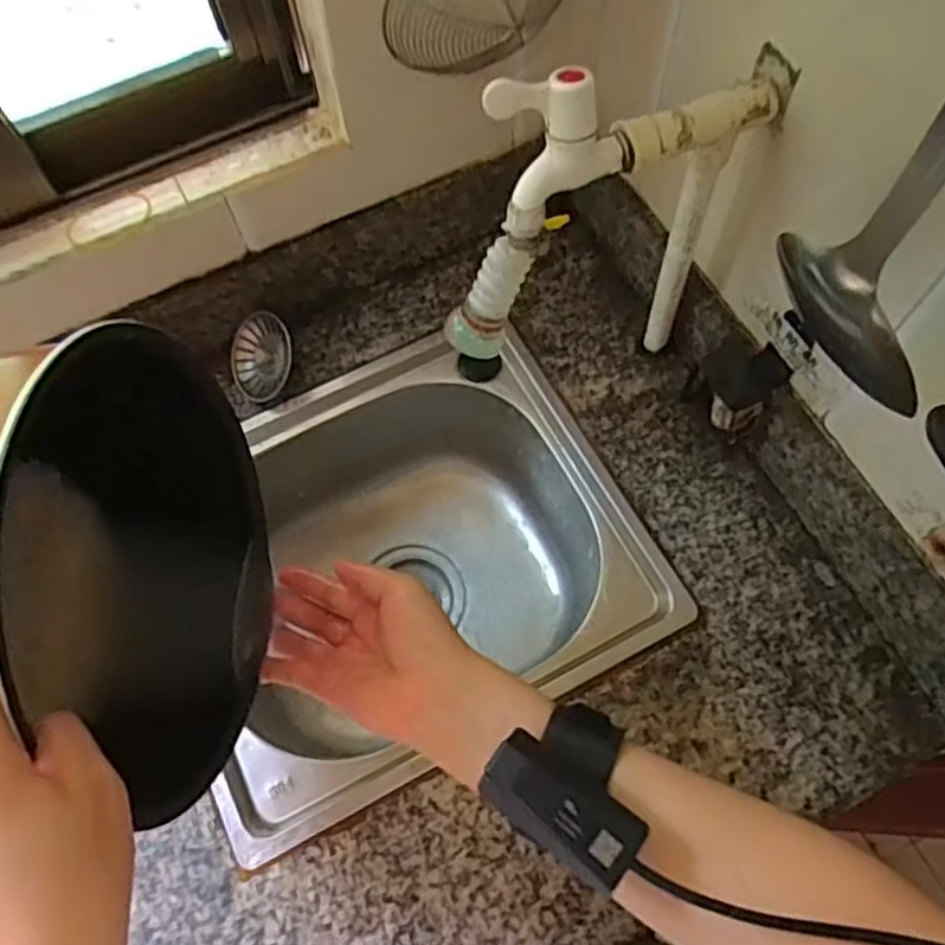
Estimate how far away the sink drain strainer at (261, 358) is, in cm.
66.3
